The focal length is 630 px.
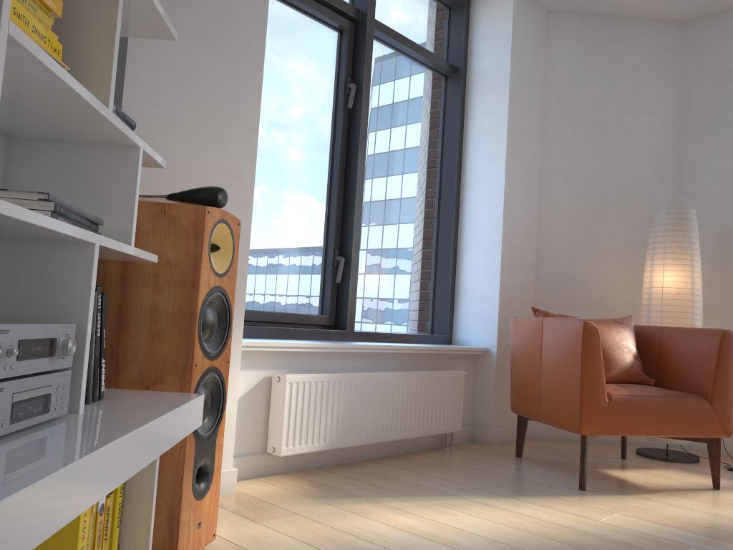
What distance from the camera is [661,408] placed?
9.95 ft

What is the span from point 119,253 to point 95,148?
255mm

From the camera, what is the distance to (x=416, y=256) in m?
4.15

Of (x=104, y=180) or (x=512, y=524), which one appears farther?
(x=512, y=524)

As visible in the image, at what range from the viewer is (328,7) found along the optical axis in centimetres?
355

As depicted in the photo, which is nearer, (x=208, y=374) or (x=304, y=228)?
(x=208, y=374)

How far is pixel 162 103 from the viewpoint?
91.4 inches

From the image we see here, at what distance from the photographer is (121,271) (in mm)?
1793

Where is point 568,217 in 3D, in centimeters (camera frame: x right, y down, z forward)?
(140, -40, 440)

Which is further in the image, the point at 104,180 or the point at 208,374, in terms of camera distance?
the point at 208,374

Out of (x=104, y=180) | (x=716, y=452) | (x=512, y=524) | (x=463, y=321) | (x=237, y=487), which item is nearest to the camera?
(x=104, y=180)

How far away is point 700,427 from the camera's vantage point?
10.1 feet

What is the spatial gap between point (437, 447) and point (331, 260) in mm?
1284

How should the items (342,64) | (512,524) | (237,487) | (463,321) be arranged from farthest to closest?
1. (463,321)
2. (342,64)
3. (237,487)
4. (512,524)

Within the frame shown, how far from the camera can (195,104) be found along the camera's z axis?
7.94 feet

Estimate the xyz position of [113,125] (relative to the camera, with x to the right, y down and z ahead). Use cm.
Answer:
(-52, -31, 131)

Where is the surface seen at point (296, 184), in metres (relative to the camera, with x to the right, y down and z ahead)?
(-0.37, -0.49, 3.41)

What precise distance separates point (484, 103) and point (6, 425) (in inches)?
149

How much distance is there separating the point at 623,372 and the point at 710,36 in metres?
2.65

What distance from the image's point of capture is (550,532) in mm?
2290

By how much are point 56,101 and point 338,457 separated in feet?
7.79

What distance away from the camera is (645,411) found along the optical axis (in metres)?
3.01

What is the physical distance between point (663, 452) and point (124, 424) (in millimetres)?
3755
